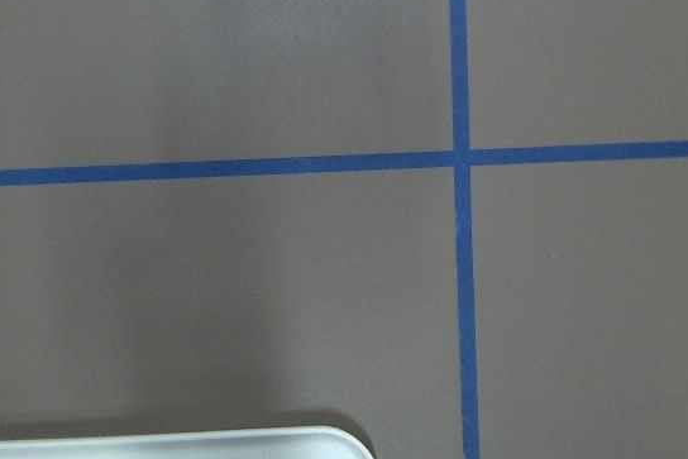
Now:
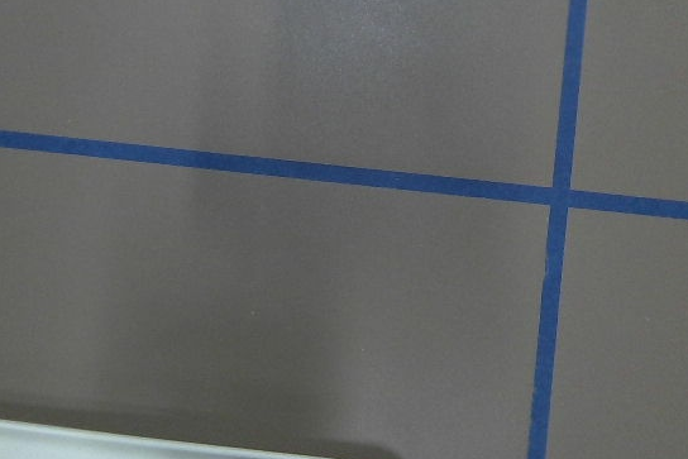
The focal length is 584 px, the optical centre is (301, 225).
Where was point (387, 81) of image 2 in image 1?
[287, 71]
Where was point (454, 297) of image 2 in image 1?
[377, 265]
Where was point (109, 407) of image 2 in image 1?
[74, 414]
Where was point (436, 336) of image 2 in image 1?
[366, 303]
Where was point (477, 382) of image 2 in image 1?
[408, 338]
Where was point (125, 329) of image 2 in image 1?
[77, 340]
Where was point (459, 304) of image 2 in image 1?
[382, 270]
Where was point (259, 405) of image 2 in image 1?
[213, 390]
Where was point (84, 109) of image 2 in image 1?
[3, 139]
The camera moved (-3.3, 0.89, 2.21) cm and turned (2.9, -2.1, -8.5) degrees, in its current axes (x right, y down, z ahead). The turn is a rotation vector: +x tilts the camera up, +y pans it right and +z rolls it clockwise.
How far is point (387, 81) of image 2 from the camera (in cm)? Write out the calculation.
In image 1: (287, 71)
Lens distortion: small
With the camera's turn undone = (287, 71) rotated by (-2.9, 2.1, 8.5) degrees = (329, 103)
Disparity in x = 329 - 387 = -58 px
Pixels from centre = 329 - 301 = 28 px
Depth = (focal length · move right - pixels from centre · move ahead) / disparity = (584 · (-3.3) - 28 · 2.21) / (-58) = (-1927.2 - 61.88) / (-58) = -1989.08 / (-58) = 34.3 cm
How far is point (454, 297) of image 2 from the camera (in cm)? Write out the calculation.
In image 1: (377, 265)
Lens distortion: small
With the camera's turn undone = (377, 265) rotated by (-2.9, 2.1, 8.5) degrees = (390, 308)
Disparity in x = 390 - 454 = -64 px
Pixels from centre = 390 - 301 = 89 px
Depth = (focal length · move right - pixels from centre · move ahead) / disparity = (584 · (-3.3) - 89 · 2.21) / (-64) = (-1927.2 - 196.69) / (-64) = -2123.89 / (-64) = 33.2 cm
